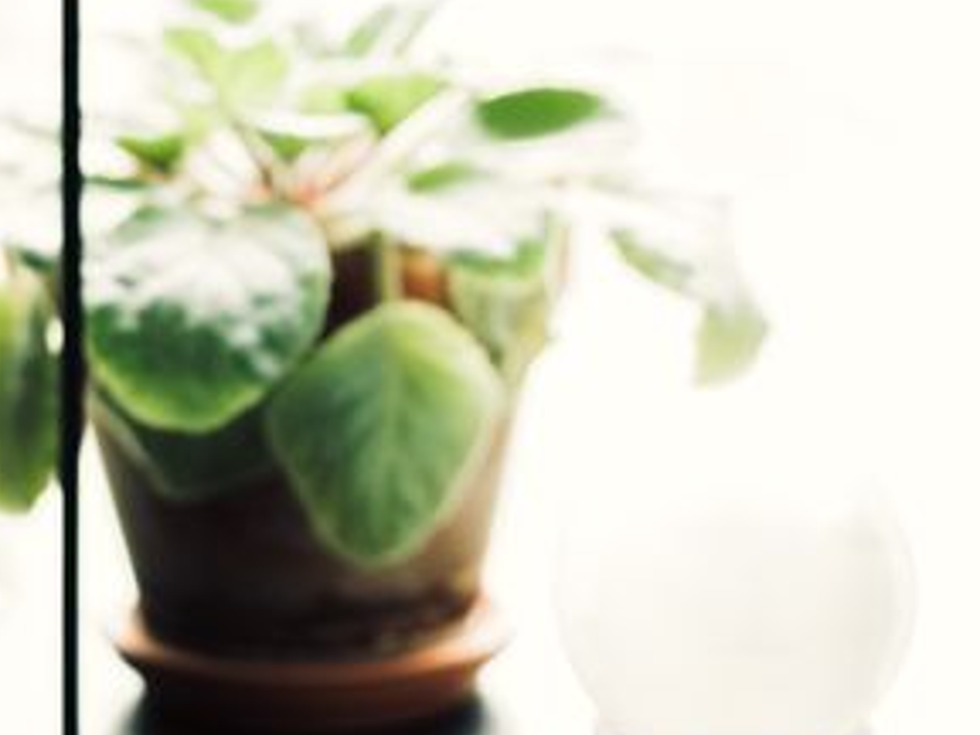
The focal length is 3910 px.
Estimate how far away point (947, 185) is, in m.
1.26
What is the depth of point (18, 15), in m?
1.26
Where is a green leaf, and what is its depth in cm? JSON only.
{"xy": [386, 430], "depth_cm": 98.4}
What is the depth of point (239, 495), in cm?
102.1
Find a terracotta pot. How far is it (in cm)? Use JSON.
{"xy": [301, 593], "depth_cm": 103.3}
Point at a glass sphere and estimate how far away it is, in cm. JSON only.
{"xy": [733, 586], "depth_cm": 87.0}
